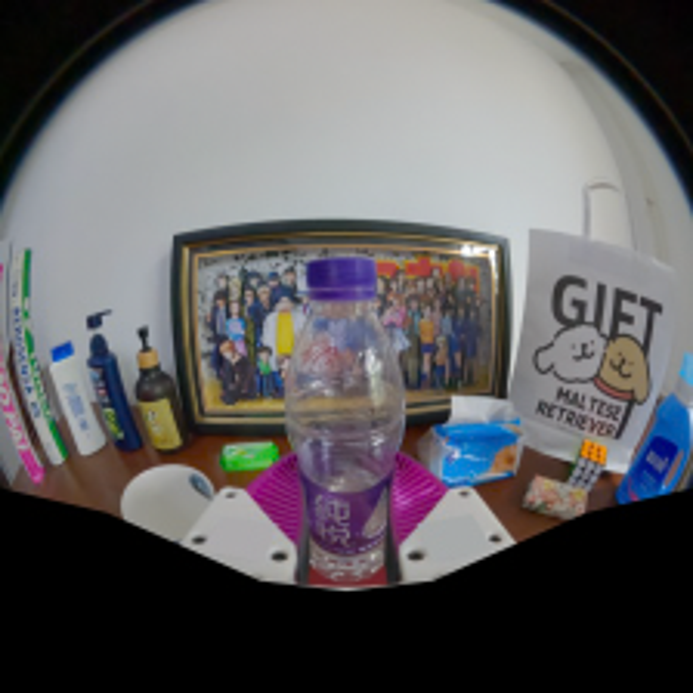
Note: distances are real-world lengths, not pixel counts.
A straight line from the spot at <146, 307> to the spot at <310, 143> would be 44.9cm long.
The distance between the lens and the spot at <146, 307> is 42.1cm.
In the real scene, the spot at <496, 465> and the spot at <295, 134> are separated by 65.0cm, point to point.
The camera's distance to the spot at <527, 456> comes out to 34.0cm.
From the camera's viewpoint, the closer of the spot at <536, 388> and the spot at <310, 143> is the spot at <536, 388>.
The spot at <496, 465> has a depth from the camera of 30.4cm.
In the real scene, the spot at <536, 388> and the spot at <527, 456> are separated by 11.5cm, point to point.
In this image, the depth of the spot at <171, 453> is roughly 34.6cm.
